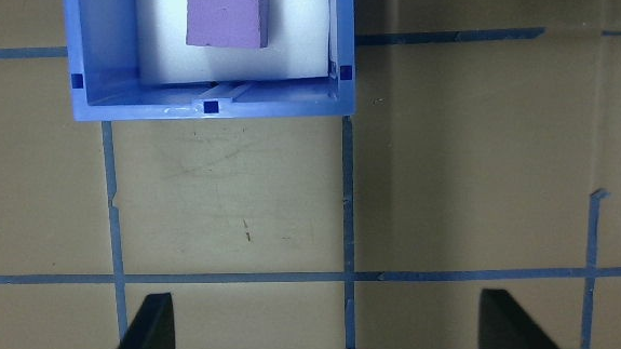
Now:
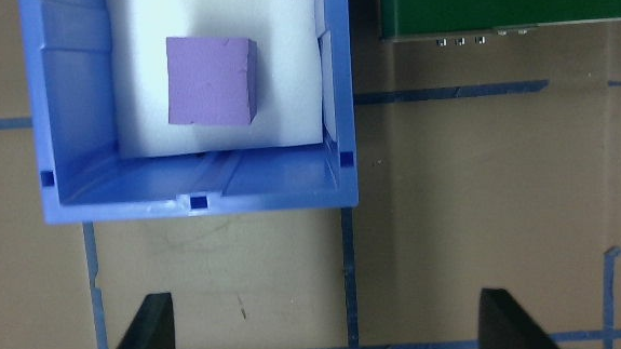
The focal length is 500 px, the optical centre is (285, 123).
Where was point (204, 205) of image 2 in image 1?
[216, 110]
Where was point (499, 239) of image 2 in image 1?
[490, 177]
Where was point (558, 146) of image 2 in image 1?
[551, 91]
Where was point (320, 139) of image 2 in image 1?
[325, 73]
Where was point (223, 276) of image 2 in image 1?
[231, 201]
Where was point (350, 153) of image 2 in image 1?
[349, 67]
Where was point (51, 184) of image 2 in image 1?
[80, 86]
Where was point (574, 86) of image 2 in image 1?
[568, 34]
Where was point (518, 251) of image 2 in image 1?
[508, 189]
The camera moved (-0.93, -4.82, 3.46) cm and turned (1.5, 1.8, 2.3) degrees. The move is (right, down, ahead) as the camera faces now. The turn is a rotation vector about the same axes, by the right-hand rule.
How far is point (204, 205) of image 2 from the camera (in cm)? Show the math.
Match in image 1: (216, 110)
Lens distortion: small
With the camera's turn undone = (216, 110) rotated by (-1.5, -1.8, -2.3) degrees = (200, 126)
Parallax in y = 126 - 205 = -79 px
Pixels from centre = 126 - 123 = 3 px
Depth = (focal length * move down - pixels from centre * move ahead) / parallax = (500 * (-4.82) - 3 * 3.46) / (-79) = (-2410 - 10.38) / (-79) = -2420.38 / (-79) = 30.6 cm
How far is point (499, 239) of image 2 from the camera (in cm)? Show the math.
Match in image 1: (490, 177)
Lens distortion: small
With the camera's turn undone = (490, 177) rotated by (-1.5, -1.8, -2.3) degrees = (475, 182)
Parallax in y = 182 - 239 = -57 px
Pixels from centre = 182 - 123 = 59 px
Depth = (focal length * move down - pixels from centre * move ahead) / parallax = (500 * (-4.82) - 59 * 3.46) / (-57) = (-2410 - 204.14) / (-57) = -2614.14 / (-57) = 45.9 cm
